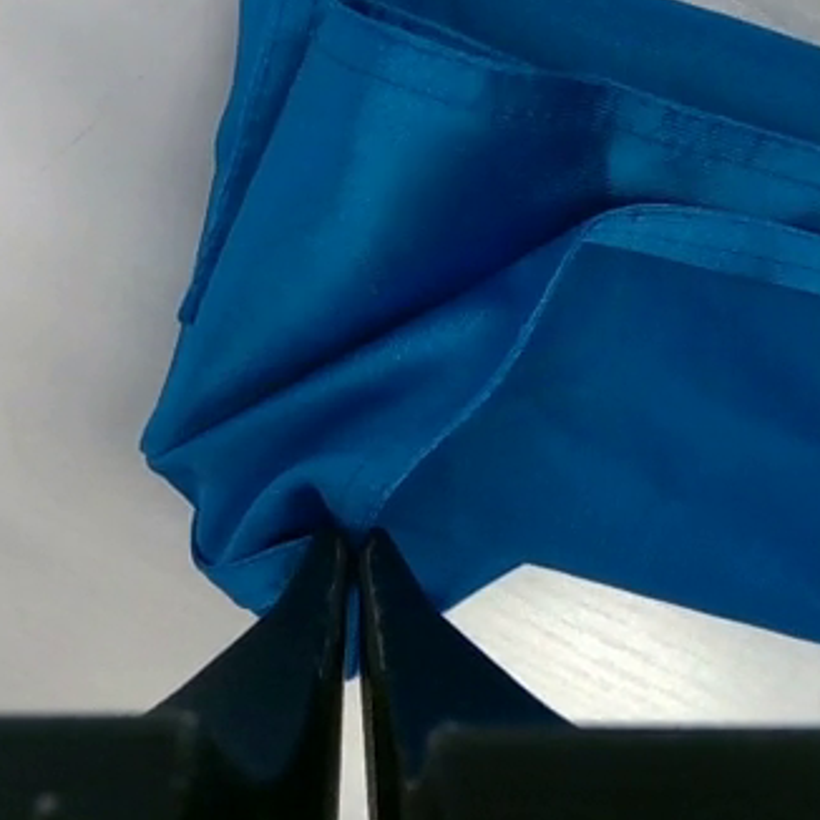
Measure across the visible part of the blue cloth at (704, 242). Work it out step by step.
Actual size ≈ 9.3 cm
Opposite edges: (657, 593), (735, 20)
Apparent size = √((735 - 657)² + (593 - 20)²) = 578 px
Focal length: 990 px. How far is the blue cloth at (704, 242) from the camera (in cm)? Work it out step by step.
Distance = focal length · actual size / apparent size = 990 · 9.3 / 578 = 15.9 cm
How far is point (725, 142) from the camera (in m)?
0.147
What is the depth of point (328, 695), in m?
0.086
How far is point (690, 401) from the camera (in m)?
0.159
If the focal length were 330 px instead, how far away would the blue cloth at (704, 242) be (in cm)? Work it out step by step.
Distance = focal length · actual size / apparent size = 330 · 9.3 / 578 = 5.3 cm
